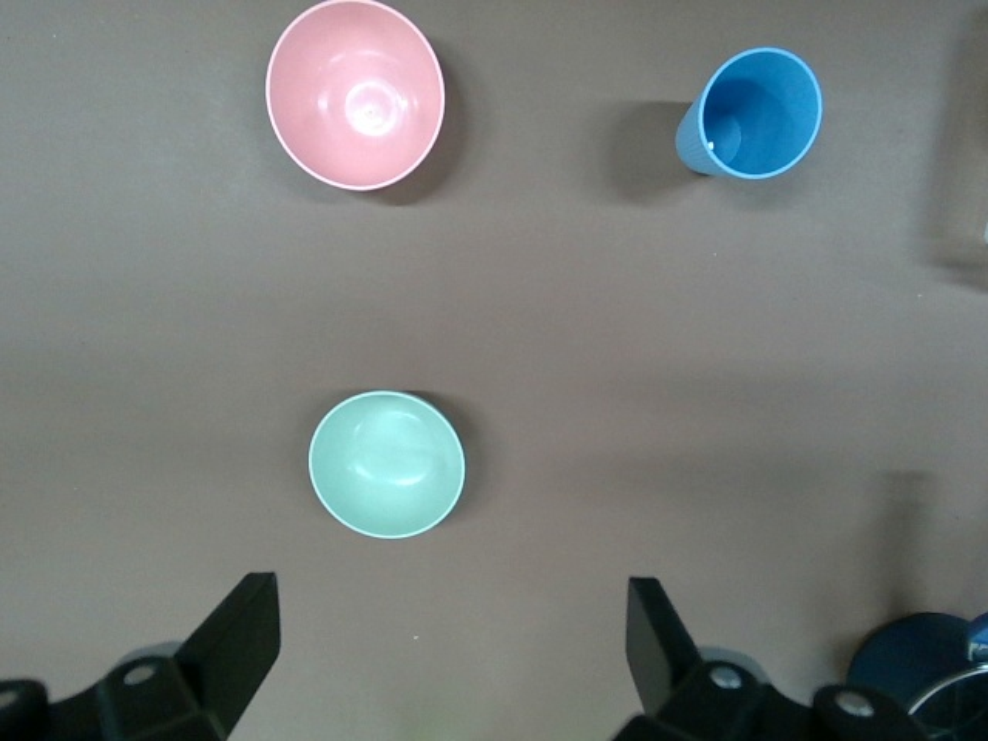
- distance camera the pale green bowl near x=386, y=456
Roughly is fine.
- ~56 cm
- Which side would I find the pale green bowl on relative to my fingers, left or right?
- left
